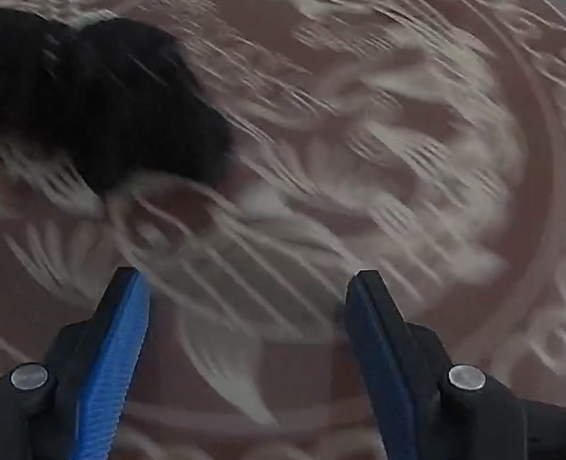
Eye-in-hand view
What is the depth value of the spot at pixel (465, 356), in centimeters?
The range from the camera to the spot at pixel (465, 356) is 13.2 cm.
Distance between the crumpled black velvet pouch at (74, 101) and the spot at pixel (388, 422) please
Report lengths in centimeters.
The straight-line distance between the crumpled black velvet pouch at (74, 101) and the spot at pixel (388, 422) is 11.5 cm.
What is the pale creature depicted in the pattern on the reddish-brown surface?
A fish
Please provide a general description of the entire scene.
Two gripper fingers with blue inner faces extend over a reddish-brown surface decorated with a pale pattern that includes a fish. A dark, soft-looking black object lies at the upper left. The image is dim and somewhat blurred.
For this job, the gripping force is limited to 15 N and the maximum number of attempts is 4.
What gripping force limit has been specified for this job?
The gripping force is limited to 15 N.
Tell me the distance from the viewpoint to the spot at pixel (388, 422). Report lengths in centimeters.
The spot at pixel (388, 422) is at a depth of 8.4 cm.
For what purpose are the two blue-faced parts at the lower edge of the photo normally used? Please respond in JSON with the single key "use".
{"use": "grasping and holding objects"}
